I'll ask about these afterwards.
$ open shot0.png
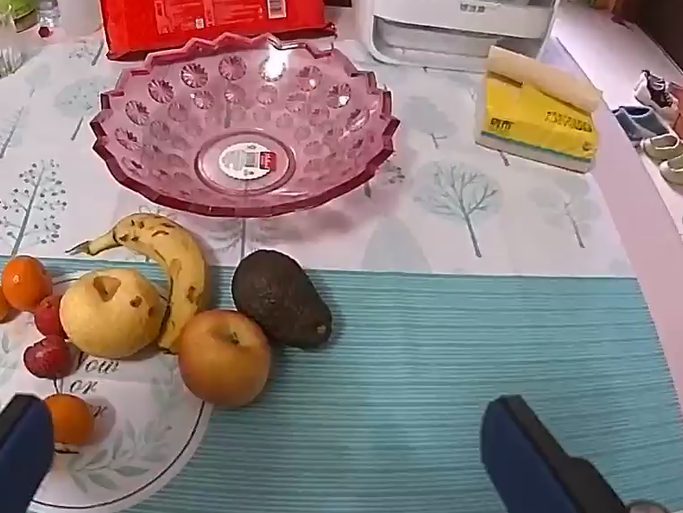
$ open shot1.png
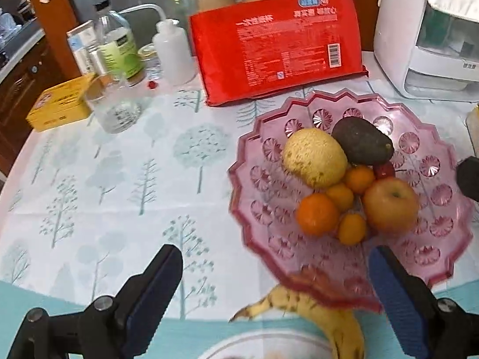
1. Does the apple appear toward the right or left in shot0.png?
Left
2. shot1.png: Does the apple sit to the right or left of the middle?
Right
